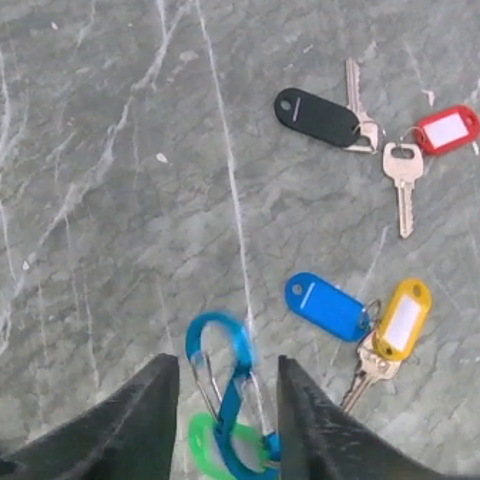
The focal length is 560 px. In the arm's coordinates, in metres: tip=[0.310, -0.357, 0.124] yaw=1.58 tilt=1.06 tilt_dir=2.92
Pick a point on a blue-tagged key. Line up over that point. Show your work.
Blue-tagged key: at (311, 296)
Where the gripper would land: (167, 376)
Error right in the image ~ 0.070 m
Error up in the image ~ 0.038 m
Image right, in the arm's axes = (cos(yaw), sin(yaw)) = (cos(1.58), sin(1.58)) = (-0.009, 1.000)
Image up, in the arm's axes = (-sin(yaw), cos(yaw)) = (-1.000, -0.009)
Move = error right * image right + error up * image up = 0.070 * (-0.009, 1.000) + 0.038 * (-1.000, -0.009) = (-0.039, 0.070) m
Target = tip + move = (0.310, -0.357) + (-0.039, 0.070) = (0.271, -0.287) m
Distance to move = sqrt((-0.039)**2 + 0.070**2) = 0.080 m
Lined up before the move (within 0.02 m)? 0.080 >= 0.02, so no
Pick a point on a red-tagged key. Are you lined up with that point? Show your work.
Red-tagged key: at (453, 127)
Where the gripper would land: (167, 376)
Error right in the image ~ 0.160 m
Error up in the image ~ 0.142 m
Image right, in the arm's axes = (cos(yaw), sin(yaw)) = (cos(1.58), sin(1.58)) = (-0.009, 1.000)
Image up, in the arm's axes = (-sin(yaw), cos(yaw)) = (-1.000, -0.009)
Move = error right * image right + error up * image up = 0.160 * (-0.009, 1.000) + 0.142 * (-1.000, -0.009) = (-0.143, 0.159) m
Target = tip + move = (0.310, -0.357) + (-0.143, 0.159) = (0.167, -0.198) m
Distance to move = sqrt((-0.143)**2 + 0.159**2) = 0.214 m
Lined up (within 0.02 m)? 0.214 >= 0.02, so no
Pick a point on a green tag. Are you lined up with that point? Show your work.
Green tag: at (205, 443)
Where the gripper would land: (167, 376)
Error right in the image ~ 0.019 m
Error up in the image ~ -0.031 m
Image right, in the arm's axes = (cos(yaw), sin(yaw)) = (cos(1.58), sin(1.58)) = (-0.009, 1.000)
Image up, in the arm's axes = (-sin(yaw), cos(yaw)) = (-1.000, -0.009)
Move = error right * image right + error up * image up = 0.019 * (-0.009, 1.000) + (-0.031) * (-1.000, -0.009) = (0.031, 0.019) m
Target = tip + move = (0.310, -0.357) + (0.031, 0.019) = (0.341, -0.338) m
Distance to move = sqrt(0.031**2 + 0.019**2) = 0.036 m
Lined up (within 0.02 m)? 0.036 >= 0.02, so no
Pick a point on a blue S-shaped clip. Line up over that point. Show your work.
Blue S-shaped clip: at (228, 326)
Where the gripper would land: (167, 376)
Error right in the image ~ 0.028 m
Error up in the image ~ 0.023 m
Image right, in the arm's axes = (cos(yaw), sin(yaw)) = (cos(1.58), sin(1.58)) = (-0.009, 1.000)
Image up, in the arm's axes = (-sin(yaw), cos(yaw)) = (-1.000, -0.009)
Move = error right * image right + error up * image up = 0.028 * (-0.009, 1.000) + 0.023 * (-1.000, -0.009) = (-0.023, 0.028) m
Target = tip + move = (0.310, -0.357) + (-0.023, 0.028) = (0.287, -0.329) m
Distance to move = sqrt((-0.023)**2 + 0.028**2) = 0.036 m
Lined up before the move (within 0.02 m)? 0.036 >= 0.02, so no
